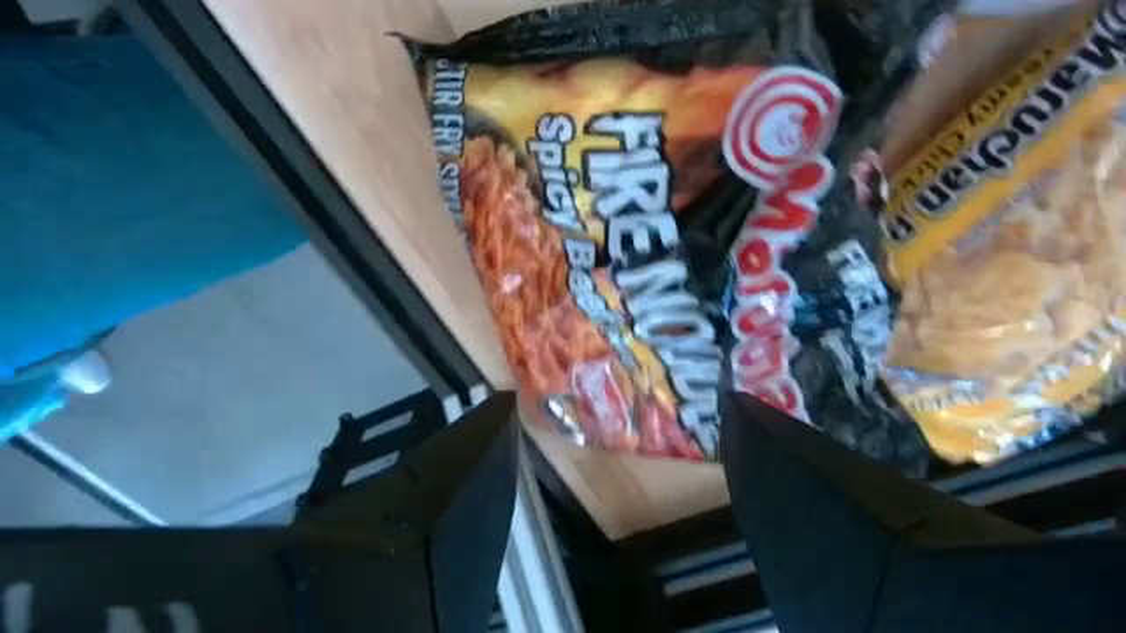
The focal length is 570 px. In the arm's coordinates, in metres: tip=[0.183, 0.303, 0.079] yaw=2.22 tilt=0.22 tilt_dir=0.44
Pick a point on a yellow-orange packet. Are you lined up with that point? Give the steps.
Yellow-orange packet: at (1019, 264)
Going straight down, the gripper lands at: (630, 310)
Offset right in the image ≈ 0.097 m
Offset up in the image ≈ 0.010 m
Image right, in the arm's axes = (cos(yaw), sin(yaw)) = (cos(2.22), sin(2.22)) = (-0.605, 0.797)
Image up, in the arm's axes = (-sin(yaw), cos(yaw)) = (-0.797, -0.605)
Move = offset right * image right + offset up * image up = 0.097 * (-0.605, 0.797) + 0.010 * (-0.797, -0.605) = (-0.067, 0.071) m
Target = tip + move = (0.183, 0.303) + (-0.067, 0.071) = (0.116, 0.374) m
Length of the move = sqrt((-0.067)^2 + 0.071^2) = 0.098 m
Lined up (within 0.02 m)? 0.098 >= 0.02, so no
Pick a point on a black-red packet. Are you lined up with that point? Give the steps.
Black-red packet: at (660, 264)
Going straight down, the gripper lands at: (630, 310)
Offset right in the image ≈ 0.006 m
Offset up in the image ≈ 0.013 m
Image right, in the arm's axes = (cos(yaw), sin(yaw)) = (cos(2.22), sin(2.22)) = (-0.605, 0.797)
Image up, in the arm's axes = (-sin(yaw), cos(yaw)) = (-0.797, -0.605)
Move = offset right * image right + offset up * image up = 0.006 * (-0.605, 0.797) + 0.013 * (-0.797, -0.605) = (-0.014, -0.003) m
Target = tip + move = (0.183, 0.303) + (-0.014, -0.003) = (0.169, 0.300) m
Length of the move = sqrt((-0.014)^2 + (-0.003)^2) = 0.014 m
Lined up (within 0.02 m)? 0.014 < 0.02, so yes
